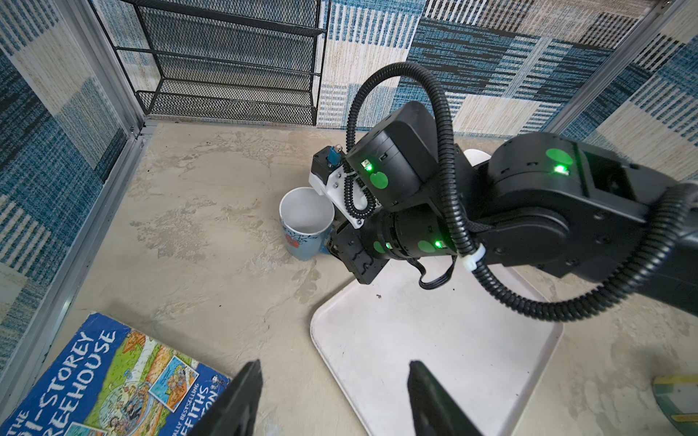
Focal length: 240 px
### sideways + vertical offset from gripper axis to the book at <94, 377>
0.265 m to the left and 0.190 m down, then it's aligned.

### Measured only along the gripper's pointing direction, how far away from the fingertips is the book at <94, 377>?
Estimated 0.106 m.

